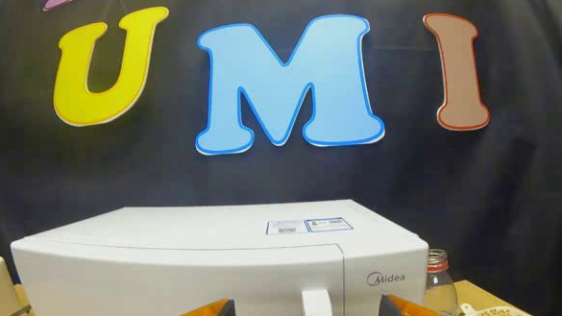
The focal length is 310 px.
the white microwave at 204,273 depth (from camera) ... 222 mm.
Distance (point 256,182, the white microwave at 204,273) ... 343 mm.
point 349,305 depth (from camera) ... 218 mm.
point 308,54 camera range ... 568 mm.
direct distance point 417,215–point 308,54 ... 414 mm.
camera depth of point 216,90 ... 574 mm.
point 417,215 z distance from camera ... 563 mm.
